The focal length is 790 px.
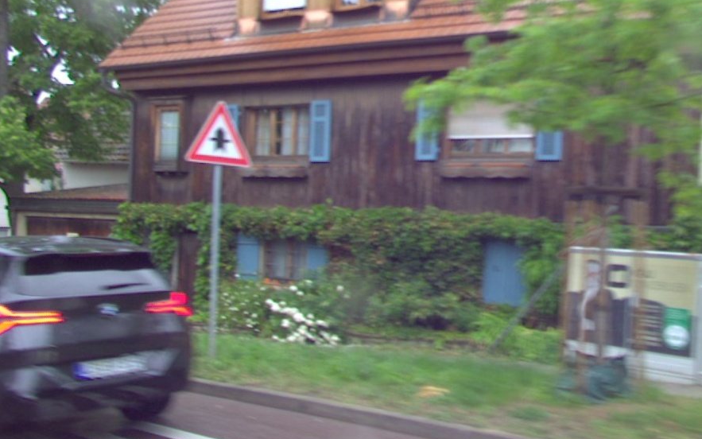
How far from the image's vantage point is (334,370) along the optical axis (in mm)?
8111

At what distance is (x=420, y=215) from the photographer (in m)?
14.0

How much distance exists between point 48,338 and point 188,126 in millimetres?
12458

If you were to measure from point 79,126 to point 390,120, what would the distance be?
14363 millimetres

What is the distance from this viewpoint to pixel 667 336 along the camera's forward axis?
9065mm

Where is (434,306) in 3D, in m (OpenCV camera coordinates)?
(1.33, 1.34, 12.43)

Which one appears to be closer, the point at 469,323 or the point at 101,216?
the point at 469,323

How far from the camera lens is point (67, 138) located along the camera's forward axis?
25602 mm

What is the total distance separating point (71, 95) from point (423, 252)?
47.3 feet

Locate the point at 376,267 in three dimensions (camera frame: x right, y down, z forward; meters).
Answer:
(0.47, 0.84, 14.28)

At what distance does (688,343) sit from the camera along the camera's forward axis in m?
8.93

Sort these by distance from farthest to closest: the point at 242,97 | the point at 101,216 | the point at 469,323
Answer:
1. the point at 101,216
2. the point at 242,97
3. the point at 469,323

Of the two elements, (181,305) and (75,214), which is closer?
(181,305)

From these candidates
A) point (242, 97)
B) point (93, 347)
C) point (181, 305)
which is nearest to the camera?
point (93, 347)

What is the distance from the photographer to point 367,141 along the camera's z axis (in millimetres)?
14904

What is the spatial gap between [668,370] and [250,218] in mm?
9114

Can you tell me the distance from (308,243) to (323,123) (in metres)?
2.27

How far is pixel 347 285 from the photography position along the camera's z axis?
14.0 metres

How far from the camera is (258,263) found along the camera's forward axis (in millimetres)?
16336

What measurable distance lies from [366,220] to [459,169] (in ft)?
6.43

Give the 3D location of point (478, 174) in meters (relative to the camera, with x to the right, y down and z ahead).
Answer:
(2.16, -0.74, 13.32)

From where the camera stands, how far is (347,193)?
15.1 meters
